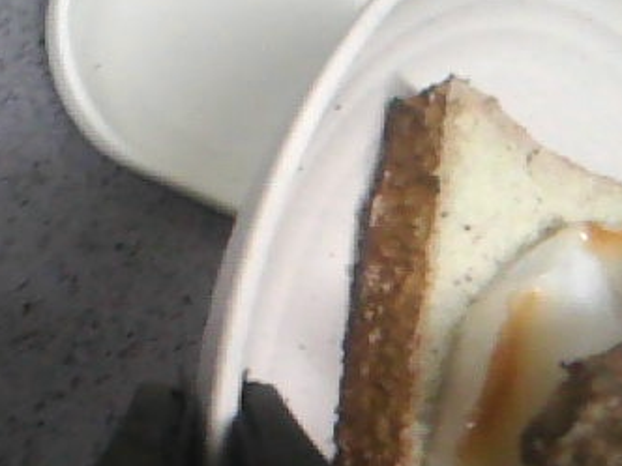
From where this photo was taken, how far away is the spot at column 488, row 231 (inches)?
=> roughly 6.6 in
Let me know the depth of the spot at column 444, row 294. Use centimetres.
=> roughly 16.1 cm
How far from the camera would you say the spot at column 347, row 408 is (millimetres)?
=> roughly 163 mm
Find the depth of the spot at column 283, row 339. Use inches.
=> roughly 6.1 in
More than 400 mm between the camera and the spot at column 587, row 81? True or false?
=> false
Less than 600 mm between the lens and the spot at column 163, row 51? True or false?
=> true
